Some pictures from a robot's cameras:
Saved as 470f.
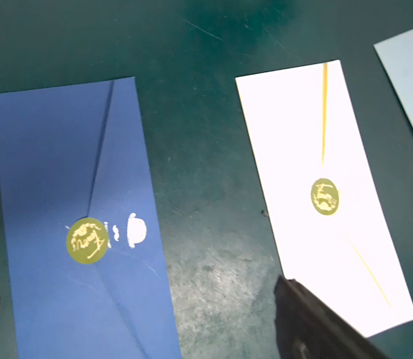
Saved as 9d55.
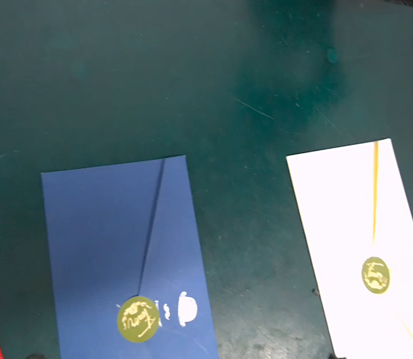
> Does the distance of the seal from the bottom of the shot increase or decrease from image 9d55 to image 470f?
increase
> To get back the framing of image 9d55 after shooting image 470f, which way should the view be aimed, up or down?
up
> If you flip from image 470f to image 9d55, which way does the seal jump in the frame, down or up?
down
